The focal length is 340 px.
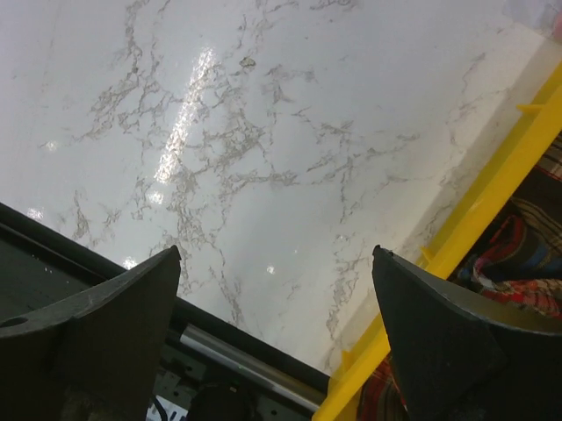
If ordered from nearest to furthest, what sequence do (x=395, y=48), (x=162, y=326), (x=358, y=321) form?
(x=162, y=326) → (x=395, y=48) → (x=358, y=321)

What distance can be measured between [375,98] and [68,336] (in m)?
0.253

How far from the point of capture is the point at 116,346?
0.302 ft

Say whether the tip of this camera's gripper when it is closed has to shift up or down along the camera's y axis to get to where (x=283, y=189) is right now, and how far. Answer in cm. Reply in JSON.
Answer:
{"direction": "up", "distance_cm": 4.0}

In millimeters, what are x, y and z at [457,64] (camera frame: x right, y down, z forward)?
(131, -108, 250)

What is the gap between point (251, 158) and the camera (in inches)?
11.49

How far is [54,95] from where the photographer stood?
11.83 inches

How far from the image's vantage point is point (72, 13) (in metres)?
0.278

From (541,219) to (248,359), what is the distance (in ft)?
0.952

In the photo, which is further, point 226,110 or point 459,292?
point 226,110

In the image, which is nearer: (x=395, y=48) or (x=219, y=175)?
(x=395, y=48)

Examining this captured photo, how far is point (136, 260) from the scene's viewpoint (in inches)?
13.32

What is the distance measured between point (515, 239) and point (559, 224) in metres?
0.045

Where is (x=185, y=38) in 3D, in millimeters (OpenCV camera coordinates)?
(-75, -138, 271)

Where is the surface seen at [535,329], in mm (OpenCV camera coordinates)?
(48, 22, 64)

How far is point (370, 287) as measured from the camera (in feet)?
1.018

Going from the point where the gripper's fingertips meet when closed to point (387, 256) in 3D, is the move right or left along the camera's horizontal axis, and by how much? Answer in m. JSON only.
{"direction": "right", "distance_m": 0.044}

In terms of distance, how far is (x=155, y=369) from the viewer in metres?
0.121

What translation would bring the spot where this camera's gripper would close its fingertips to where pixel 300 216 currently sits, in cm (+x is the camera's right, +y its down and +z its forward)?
(2.1, -1.6, 15.1)

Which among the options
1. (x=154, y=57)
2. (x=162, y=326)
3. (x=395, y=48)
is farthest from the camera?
(x=154, y=57)

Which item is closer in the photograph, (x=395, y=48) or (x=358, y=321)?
(x=395, y=48)

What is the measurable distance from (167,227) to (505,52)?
30.7 centimetres

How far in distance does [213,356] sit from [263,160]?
0.671 feet

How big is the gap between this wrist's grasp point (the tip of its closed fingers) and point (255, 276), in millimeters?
181

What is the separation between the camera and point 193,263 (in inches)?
12.98

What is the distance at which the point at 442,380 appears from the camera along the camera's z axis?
88 mm

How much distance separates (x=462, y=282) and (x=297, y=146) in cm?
16.1
